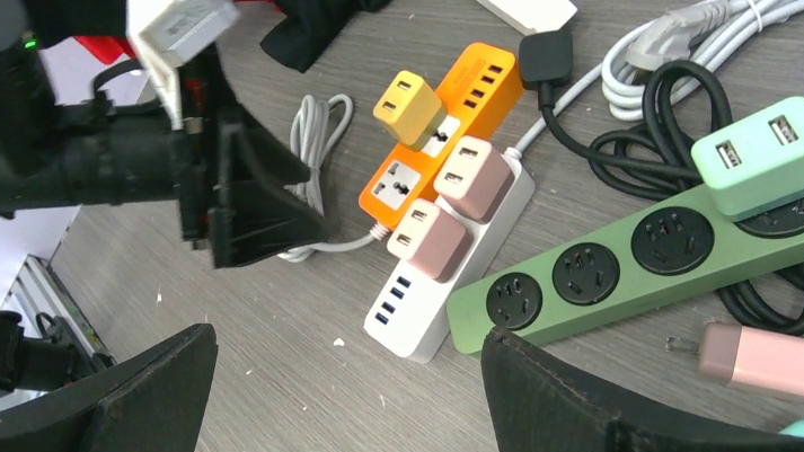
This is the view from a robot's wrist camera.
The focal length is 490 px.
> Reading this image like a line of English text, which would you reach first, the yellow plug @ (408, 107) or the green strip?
The yellow plug.
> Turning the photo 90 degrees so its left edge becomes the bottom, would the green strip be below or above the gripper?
Above.
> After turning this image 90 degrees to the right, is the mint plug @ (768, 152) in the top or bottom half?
Bottom.
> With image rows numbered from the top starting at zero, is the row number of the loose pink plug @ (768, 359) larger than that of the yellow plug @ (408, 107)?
Yes.
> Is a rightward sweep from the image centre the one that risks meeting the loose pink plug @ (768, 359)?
Yes.
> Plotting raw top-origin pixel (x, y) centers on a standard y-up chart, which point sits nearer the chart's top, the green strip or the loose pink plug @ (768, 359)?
The loose pink plug.
